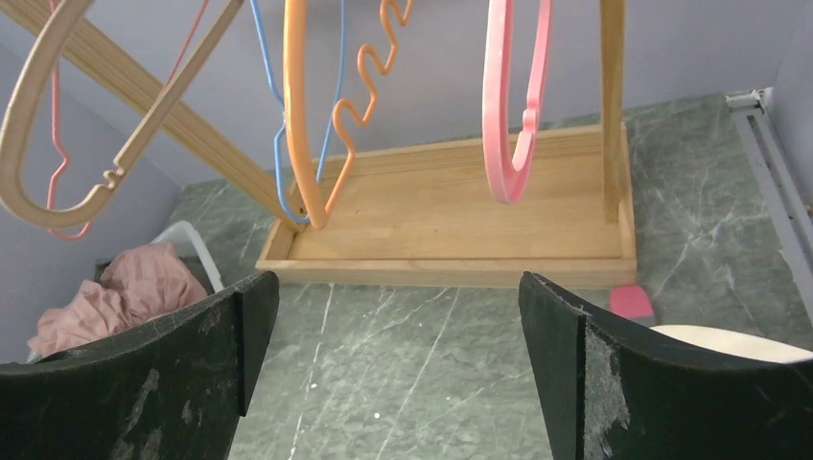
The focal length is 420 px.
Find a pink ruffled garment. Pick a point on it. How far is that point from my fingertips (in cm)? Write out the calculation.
Where the fingertips would meet: at (397, 280), depth ≈ 14.9 cm
Pink ruffled garment: at (148, 287), depth ≈ 63.7 cm
Ahead = object depth - fingertip depth = 63.7 - 14.9 = 48.8 cm
Right of the fingertips ≈ -40.5 cm
Down from the fingertips ≈ 7.2 cm
Straight-line distance = √(ahead² + right² + down²) = √(48.8² + (-40.5)² + 7.2²) = 63.8 cm
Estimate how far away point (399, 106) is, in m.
0.730
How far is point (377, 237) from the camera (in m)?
0.694
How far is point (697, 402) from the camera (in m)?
0.055
